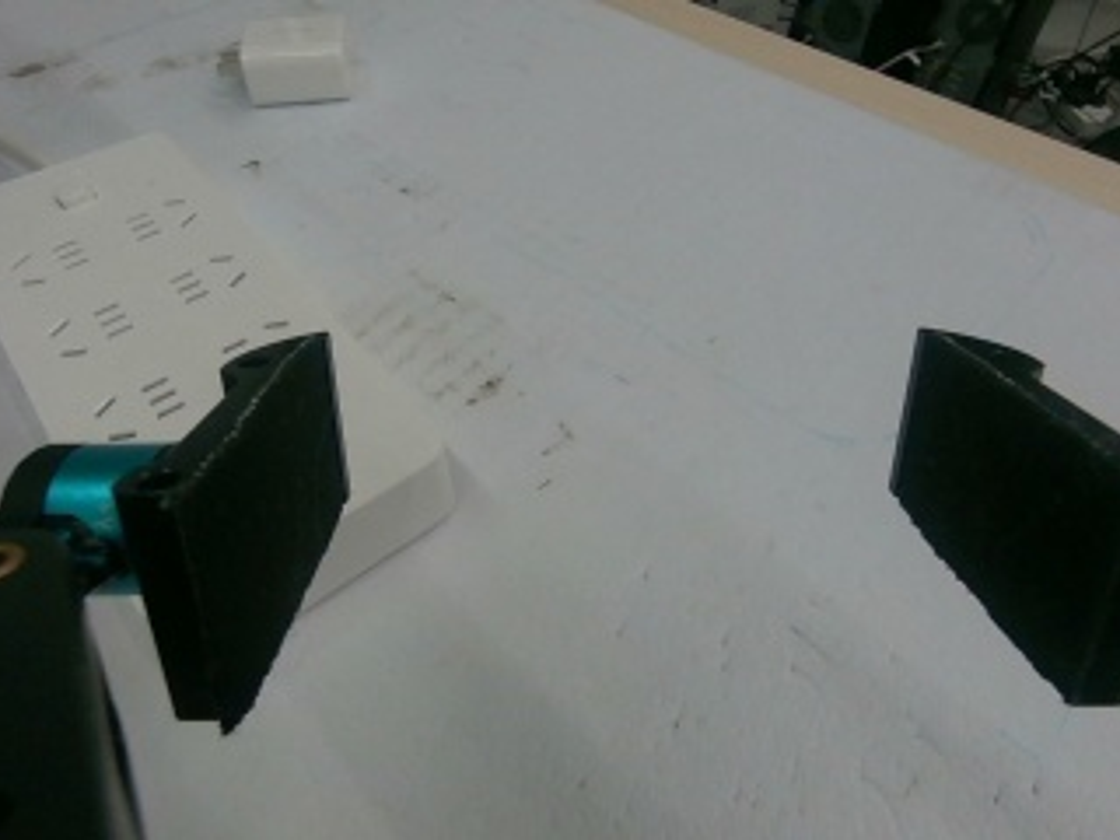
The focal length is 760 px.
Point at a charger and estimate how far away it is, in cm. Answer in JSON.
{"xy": [295, 61], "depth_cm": 36.8}
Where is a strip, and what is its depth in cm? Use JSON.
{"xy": [148, 316], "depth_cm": 24.1}
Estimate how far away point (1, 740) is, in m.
0.051
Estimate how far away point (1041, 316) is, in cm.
28.8
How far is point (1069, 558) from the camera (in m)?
0.078
